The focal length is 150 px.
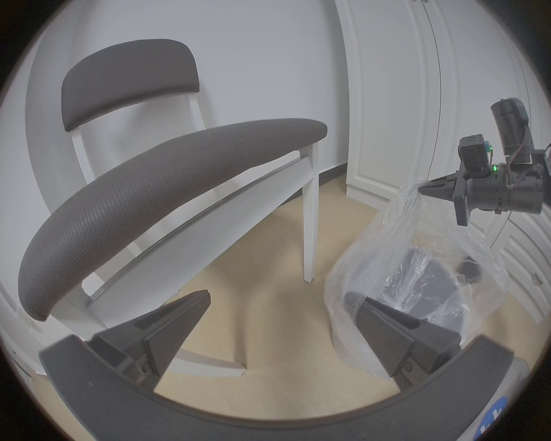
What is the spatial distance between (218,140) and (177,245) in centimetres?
7.9

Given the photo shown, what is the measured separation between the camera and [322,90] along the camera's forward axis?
654 millimetres

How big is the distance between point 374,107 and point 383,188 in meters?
0.373

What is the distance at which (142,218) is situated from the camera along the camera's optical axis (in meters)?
0.057

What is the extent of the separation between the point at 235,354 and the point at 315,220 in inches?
16.01

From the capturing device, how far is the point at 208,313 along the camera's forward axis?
404 mm

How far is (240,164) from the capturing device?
0.096 m

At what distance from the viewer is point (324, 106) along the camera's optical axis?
711mm

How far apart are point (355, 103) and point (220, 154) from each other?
0.763 m

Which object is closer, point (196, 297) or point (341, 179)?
point (196, 297)

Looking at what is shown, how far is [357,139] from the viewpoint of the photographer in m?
0.607

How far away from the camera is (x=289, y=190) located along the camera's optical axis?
20.3 cm

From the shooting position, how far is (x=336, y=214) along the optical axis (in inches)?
28.45

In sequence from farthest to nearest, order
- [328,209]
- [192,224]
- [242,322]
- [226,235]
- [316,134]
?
[328,209]
[242,322]
[316,134]
[226,235]
[192,224]

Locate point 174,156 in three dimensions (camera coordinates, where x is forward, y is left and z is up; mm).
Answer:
(68, 56, 35)

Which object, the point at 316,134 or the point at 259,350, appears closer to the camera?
the point at 316,134

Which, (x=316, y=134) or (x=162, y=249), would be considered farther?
(x=316, y=134)

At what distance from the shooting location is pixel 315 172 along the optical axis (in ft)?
0.828

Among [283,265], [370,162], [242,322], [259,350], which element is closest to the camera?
[259,350]

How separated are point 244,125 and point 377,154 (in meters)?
0.709

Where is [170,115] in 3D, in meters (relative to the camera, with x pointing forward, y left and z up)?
(0.353, 0.338, 0.339)

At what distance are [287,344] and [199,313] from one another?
1.206 feet

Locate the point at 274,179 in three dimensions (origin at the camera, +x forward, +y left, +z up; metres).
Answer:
(0.172, 0.000, 0.049)
